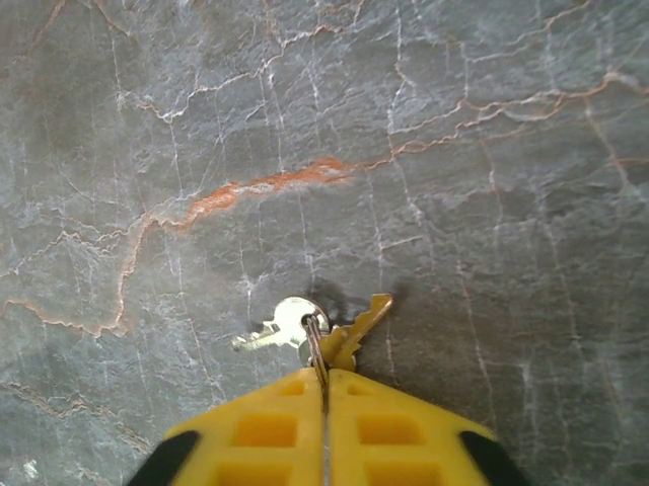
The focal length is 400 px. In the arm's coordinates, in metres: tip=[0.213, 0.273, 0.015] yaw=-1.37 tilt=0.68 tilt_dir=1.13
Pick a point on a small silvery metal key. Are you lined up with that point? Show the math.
Small silvery metal key: at (280, 331)
Where the gripper would land if it went straight down: (332, 386)
Gap right in the image ≈ -0.015 m
Gap up in the image ≈ 0.011 m
Image right, in the arm's axes = (cos(yaw), sin(yaw)) = (cos(-1.37), sin(-1.37)) = (0.199, -0.980)
Image up, in the arm's axes = (-sin(yaw), cos(yaw)) = (0.980, 0.199)
Move = gap right * image right + gap up * image up = -0.015 * (0.199, -0.980) + 0.011 * (0.980, 0.199) = (0.008, 0.017) m
New position = tip + move = (0.213, 0.273) + (0.008, 0.017) = (0.221, 0.290) m
Distance to move = sqrt(0.008^2 + 0.017^2) = 0.019 m
Lined up (within 0.02 m)? 0.019 < 0.02, so yes
